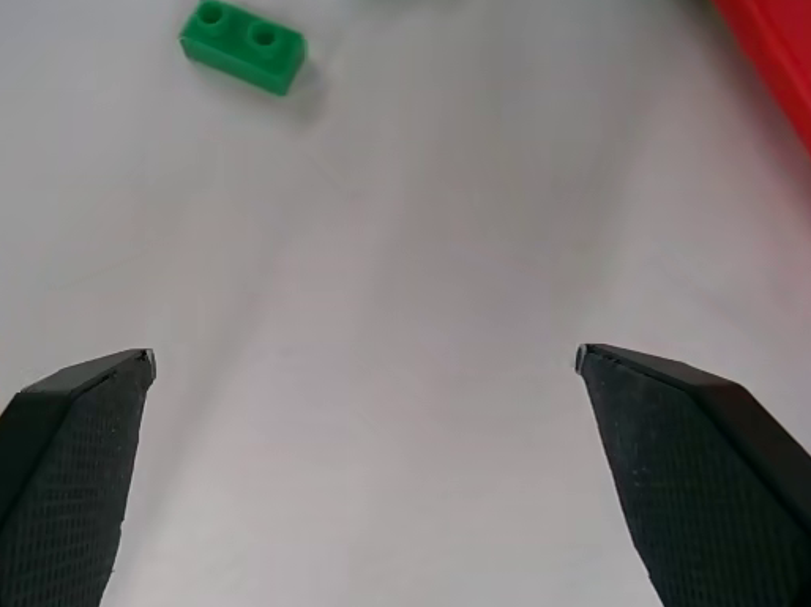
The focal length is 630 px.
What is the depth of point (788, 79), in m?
0.158
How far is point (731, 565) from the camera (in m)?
0.066
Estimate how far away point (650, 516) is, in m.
0.082
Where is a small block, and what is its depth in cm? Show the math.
Location: (245, 43)
Edges: (187, 20), (299, 68)
Apparent span = sqrt((299 - 187)**2 + (68 - 20)**2) = 122 px
Physical span ~ 3.4 cm
Distance from the camera = focal length * physical span / apparent span = 630 * 3.4 / 122 = 17.6 cm
